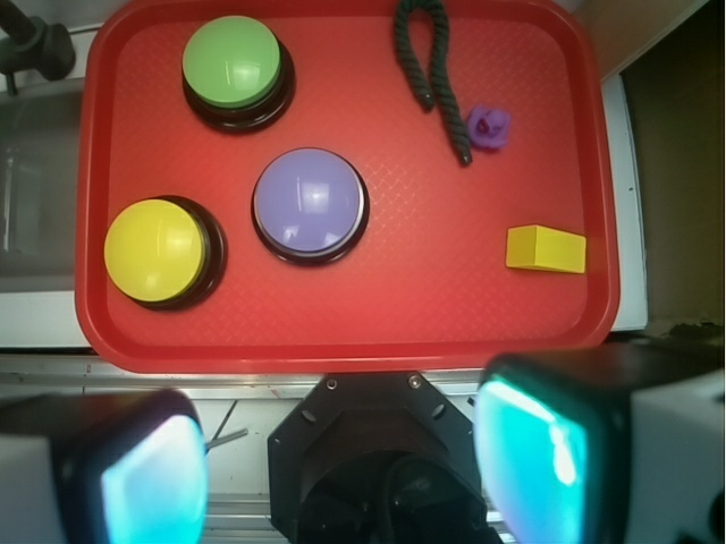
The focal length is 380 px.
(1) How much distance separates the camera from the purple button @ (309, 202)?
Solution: The depth is 25.8 cm.
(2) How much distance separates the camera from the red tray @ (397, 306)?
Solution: The depth is 29.0 cm.
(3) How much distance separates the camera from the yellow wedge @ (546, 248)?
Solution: The depth is 27.2 cm.
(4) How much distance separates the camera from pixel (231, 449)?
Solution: The depth is 28.3 cm.
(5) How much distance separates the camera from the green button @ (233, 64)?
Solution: The depth is 25.9 cm.
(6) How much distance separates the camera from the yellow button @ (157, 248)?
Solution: The depth is 24.8 cm.
